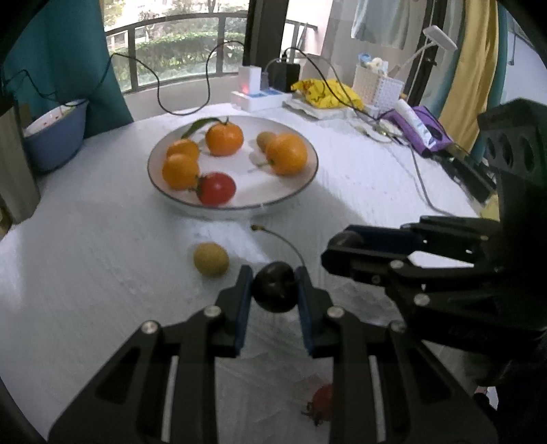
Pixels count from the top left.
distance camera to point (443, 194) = 10.0 inches
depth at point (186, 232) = 6.5 inches
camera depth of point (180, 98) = 54.8 inches
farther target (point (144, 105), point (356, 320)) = Point (144, 105)
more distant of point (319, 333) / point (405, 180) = Point (405, 180)
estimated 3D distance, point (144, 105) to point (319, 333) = 73.6 inches
